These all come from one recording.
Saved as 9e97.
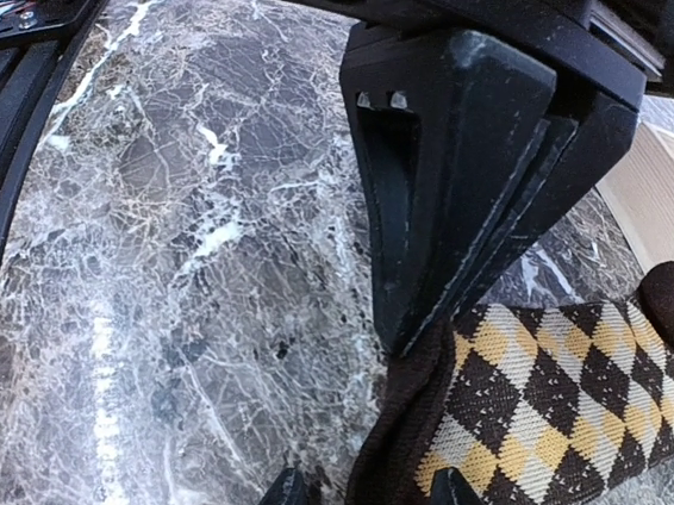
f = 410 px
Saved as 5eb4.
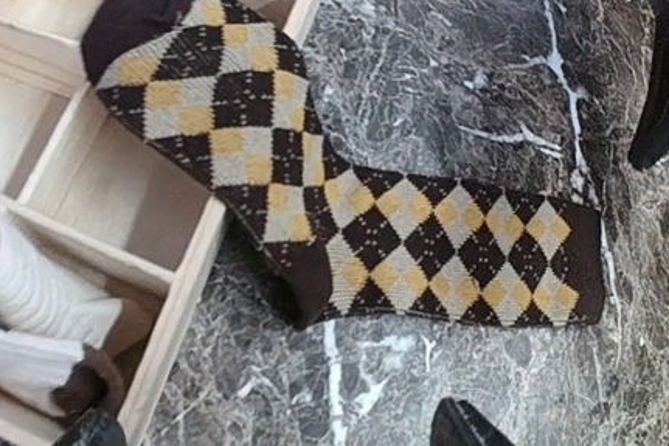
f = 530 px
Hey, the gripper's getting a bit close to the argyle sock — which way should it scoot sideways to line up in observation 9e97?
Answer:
right
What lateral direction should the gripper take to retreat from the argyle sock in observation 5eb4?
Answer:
right
